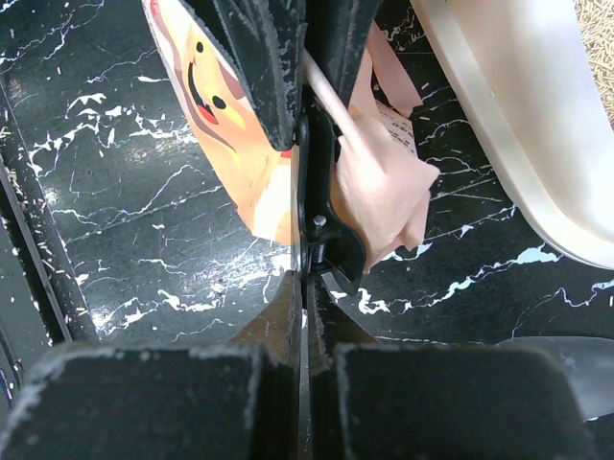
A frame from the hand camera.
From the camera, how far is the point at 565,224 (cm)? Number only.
18.5
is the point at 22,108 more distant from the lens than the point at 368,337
yes
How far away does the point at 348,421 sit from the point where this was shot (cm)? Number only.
3.1
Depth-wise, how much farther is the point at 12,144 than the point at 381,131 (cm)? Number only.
21.2
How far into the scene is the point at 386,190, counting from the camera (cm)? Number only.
11.0
